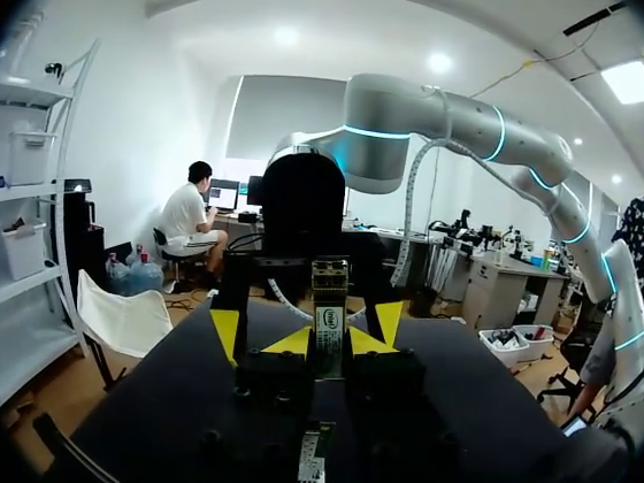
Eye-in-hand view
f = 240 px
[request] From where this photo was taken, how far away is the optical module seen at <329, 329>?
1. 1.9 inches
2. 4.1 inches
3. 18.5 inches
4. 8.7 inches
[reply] 2
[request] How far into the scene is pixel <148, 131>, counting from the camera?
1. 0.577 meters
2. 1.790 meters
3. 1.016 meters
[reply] 2
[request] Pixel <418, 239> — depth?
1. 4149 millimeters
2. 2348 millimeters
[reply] 2
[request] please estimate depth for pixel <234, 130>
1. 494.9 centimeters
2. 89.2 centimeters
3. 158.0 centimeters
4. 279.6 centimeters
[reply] 4
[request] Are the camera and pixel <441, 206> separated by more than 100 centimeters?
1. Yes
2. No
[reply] 1
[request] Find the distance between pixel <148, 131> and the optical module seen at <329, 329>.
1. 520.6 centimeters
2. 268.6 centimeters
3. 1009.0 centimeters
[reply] 2
